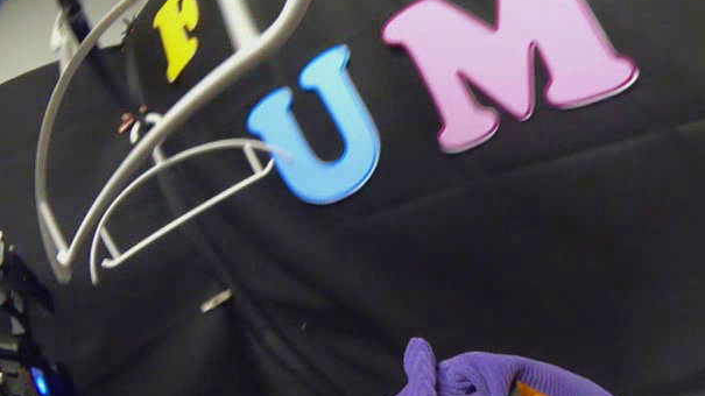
How much distance separates the camera from the spot at (404, 146)? Reply in plain English.
Answer: 63.1 centimeters.
So how far is the spot at (682, 99) from the spot at (392, 276)? Reply in plain English.
Answer: Straight line: 64.9 centimeters.
Measure the spot at (453, 62) to the spot at (404, 146), straight line. Reply in plain English.
Answer: About 18.3 centimeters.
The spot at (326, 212) — depth? Reply in plain English.
Answer: Close to 78.9 centimeters.
